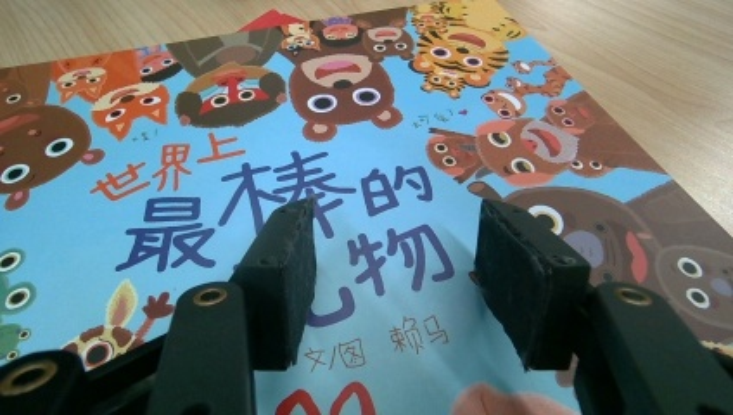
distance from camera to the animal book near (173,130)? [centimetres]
14.3 centimeters
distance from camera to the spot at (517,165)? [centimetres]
13.3 centimeters
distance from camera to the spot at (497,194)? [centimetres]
12.6 centimeters
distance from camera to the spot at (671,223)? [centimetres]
11.9 centimeters
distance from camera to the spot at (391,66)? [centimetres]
16.6 centimeters
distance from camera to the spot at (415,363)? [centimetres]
9.5 centimeters
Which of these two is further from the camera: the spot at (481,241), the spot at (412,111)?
the spot at (412,111)
